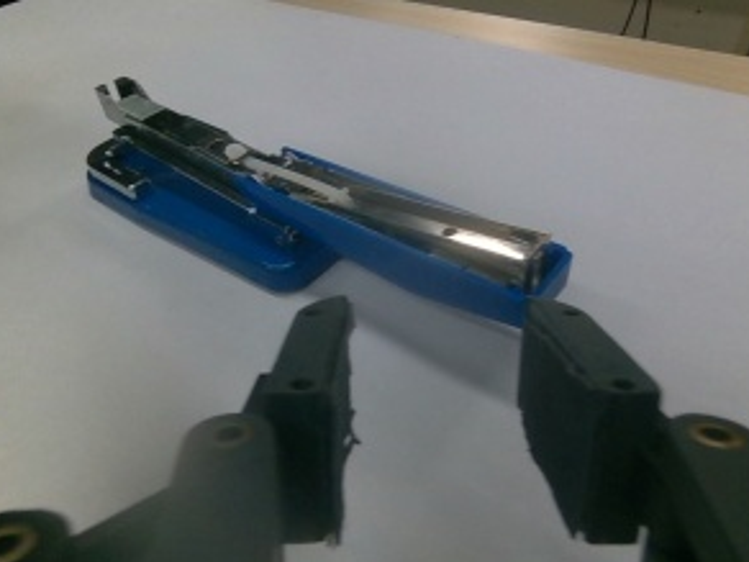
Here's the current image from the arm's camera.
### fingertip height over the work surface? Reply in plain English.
The drop is 4.7 cm.

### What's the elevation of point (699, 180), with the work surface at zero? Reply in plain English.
Its height is 0.0 cm.

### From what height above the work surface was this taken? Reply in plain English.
The camera is at 13.3 cm.

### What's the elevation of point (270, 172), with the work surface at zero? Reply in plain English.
It's 3.0 cm up.

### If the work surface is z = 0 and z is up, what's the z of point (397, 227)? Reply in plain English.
It's 3.4 cm up.

